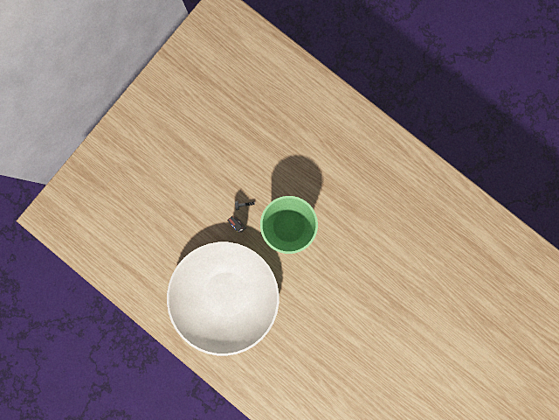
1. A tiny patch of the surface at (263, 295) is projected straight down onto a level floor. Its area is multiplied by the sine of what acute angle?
Roughly 47 degrees.
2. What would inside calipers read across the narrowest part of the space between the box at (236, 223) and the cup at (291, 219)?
Roughly 31 millimeters.
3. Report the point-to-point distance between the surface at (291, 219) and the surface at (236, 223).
Roughly 102 millimeters.
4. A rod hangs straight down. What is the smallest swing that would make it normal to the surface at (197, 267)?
Roughly 46 degrees.
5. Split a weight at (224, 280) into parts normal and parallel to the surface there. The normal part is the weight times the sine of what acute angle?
Roughly 90 degrees.
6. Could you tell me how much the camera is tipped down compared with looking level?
Roughly 87 degrees.
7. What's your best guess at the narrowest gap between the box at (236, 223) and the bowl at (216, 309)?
Roughly 17 millimeters.
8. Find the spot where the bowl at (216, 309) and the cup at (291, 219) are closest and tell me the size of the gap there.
Roughly 29 millimeters.
